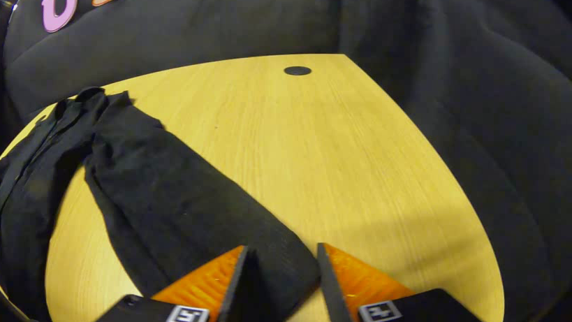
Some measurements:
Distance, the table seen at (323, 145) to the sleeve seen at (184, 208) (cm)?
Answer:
I get 16.0 centimetres.
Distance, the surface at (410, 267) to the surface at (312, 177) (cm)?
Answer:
I get 12.7 centimetres.
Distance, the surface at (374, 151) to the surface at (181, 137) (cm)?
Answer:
I get 23.1 centimetres.
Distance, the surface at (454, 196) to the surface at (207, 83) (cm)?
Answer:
I get 45.4 centimetres.
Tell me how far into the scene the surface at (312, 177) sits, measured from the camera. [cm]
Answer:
It's 21.4 centimetres away.
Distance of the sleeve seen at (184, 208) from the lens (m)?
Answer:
It's about 0.179 metres away.
